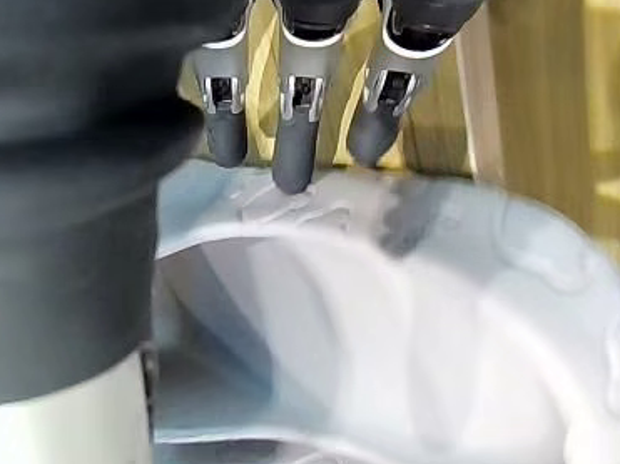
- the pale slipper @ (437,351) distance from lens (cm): 13.3
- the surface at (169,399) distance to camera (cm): 16.5
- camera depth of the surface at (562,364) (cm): 10.8
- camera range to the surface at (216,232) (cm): 14.9
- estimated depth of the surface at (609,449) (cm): 11.3
